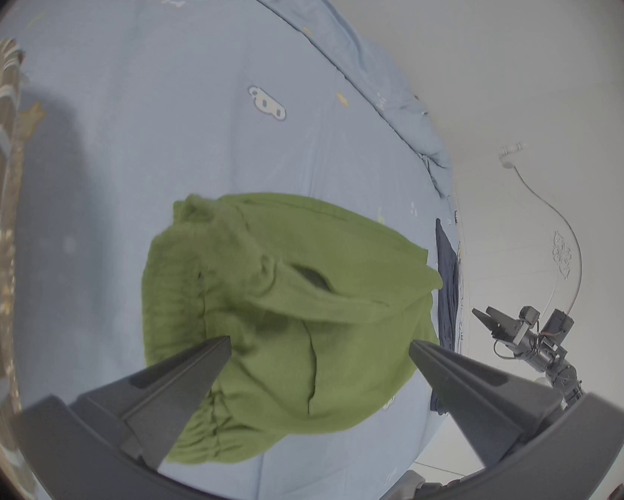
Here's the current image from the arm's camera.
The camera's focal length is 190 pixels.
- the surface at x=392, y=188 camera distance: 367 mm
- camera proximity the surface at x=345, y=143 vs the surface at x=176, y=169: the surface at x=176, y=169
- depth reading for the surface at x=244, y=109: 163 mm
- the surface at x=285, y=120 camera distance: 198 mm
